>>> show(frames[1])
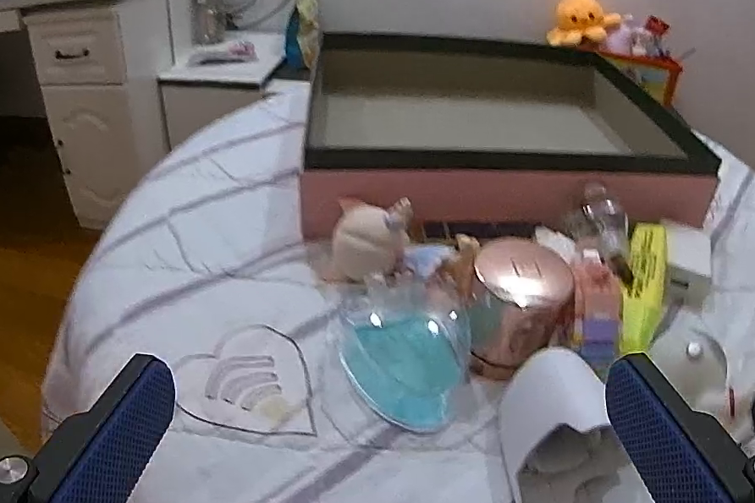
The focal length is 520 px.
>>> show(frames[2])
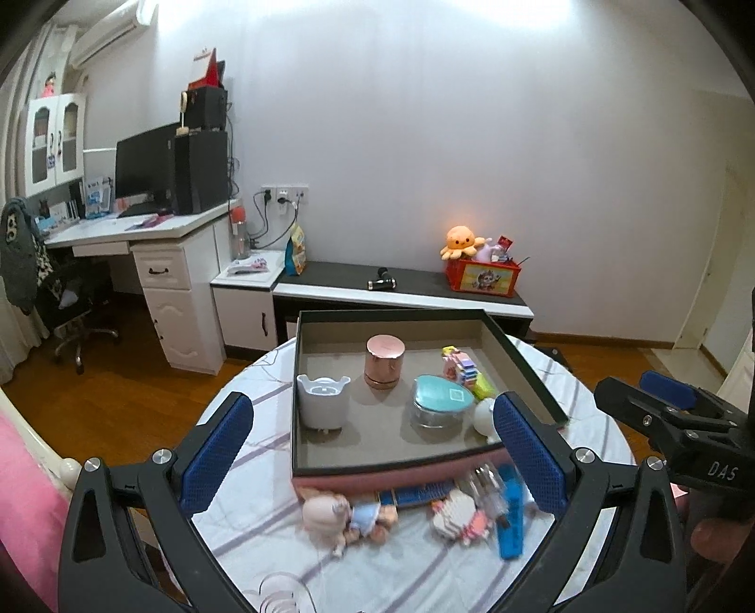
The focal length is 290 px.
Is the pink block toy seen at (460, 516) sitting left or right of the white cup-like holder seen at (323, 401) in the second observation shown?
right
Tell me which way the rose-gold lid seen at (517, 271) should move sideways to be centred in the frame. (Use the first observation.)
left
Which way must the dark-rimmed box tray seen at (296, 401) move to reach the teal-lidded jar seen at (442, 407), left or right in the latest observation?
right
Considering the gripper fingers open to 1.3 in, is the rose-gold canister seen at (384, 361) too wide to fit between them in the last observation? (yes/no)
yes
